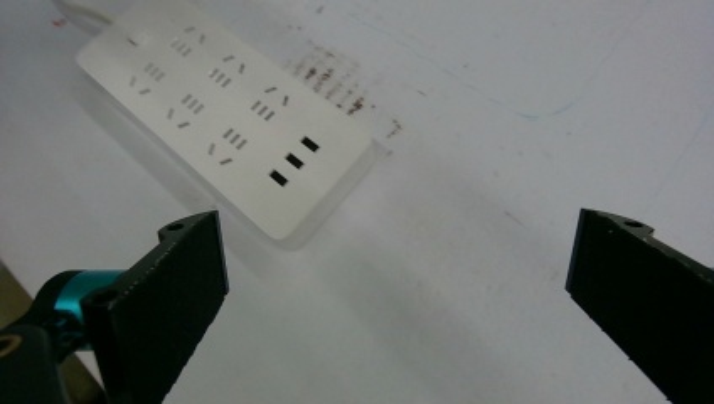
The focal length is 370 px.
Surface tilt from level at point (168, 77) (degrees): 2°
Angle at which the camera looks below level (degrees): 71°
